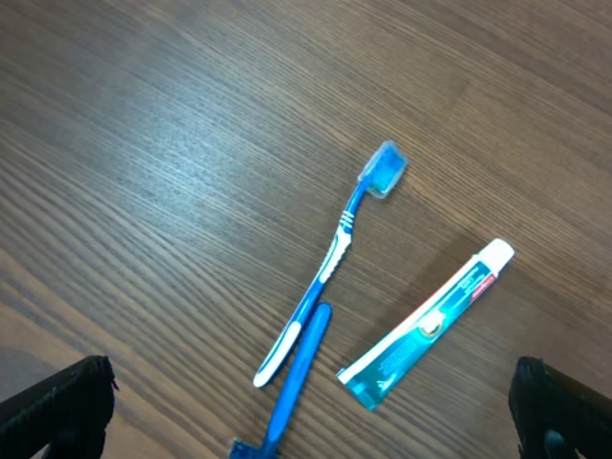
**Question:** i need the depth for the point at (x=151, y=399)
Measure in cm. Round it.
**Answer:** 27 centimetres

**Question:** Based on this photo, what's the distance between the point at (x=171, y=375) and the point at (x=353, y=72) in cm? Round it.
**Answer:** 25 centimetres

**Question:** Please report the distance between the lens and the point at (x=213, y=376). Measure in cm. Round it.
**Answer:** 27 centimetres

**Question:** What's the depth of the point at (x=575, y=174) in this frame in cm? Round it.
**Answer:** 30 centimetres

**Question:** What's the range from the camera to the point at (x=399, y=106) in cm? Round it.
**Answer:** 30 centimetres

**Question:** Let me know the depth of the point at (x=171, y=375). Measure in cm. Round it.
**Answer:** 27 centimetres

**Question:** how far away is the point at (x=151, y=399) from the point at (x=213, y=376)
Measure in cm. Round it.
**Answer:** 4 centimetres

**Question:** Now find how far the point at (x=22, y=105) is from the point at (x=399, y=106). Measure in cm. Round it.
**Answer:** 27 centimetres

